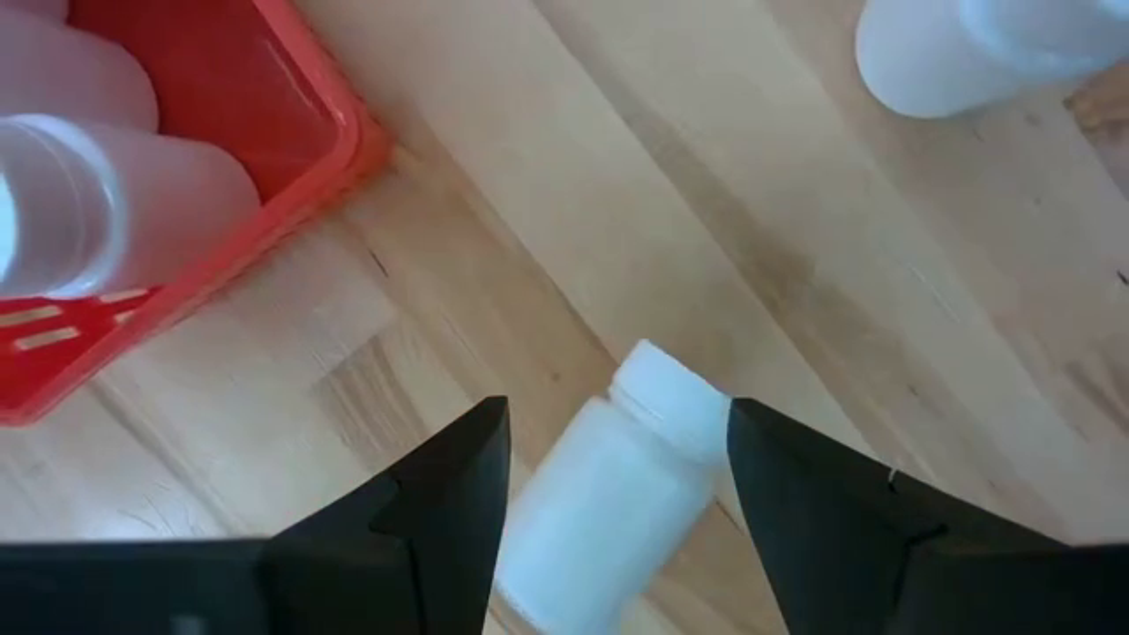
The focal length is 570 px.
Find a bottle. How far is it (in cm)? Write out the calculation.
Location: (124, 200)
Opposite edges: (128, 129), (128, 290)
Size in pixels = 290 - 129 = 161 px
Actual size ≈ 3.9 cm
Depth = focal length * actual size / size in pixels = 570 * 3.9 / 161 = 13.8 cm
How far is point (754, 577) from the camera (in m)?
0.188
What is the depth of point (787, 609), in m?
0.084
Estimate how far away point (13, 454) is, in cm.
20.5
